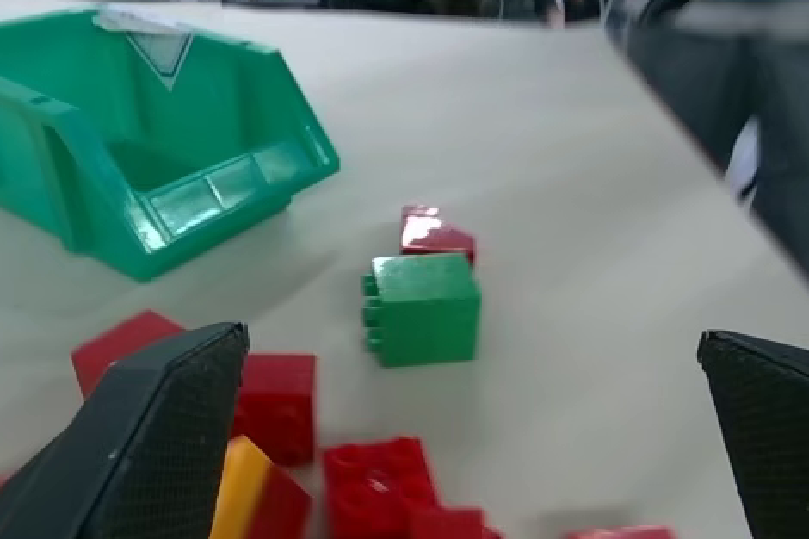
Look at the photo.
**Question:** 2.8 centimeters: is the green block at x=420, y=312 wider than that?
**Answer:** yep

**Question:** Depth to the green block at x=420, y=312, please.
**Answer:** 26.2 centimeters

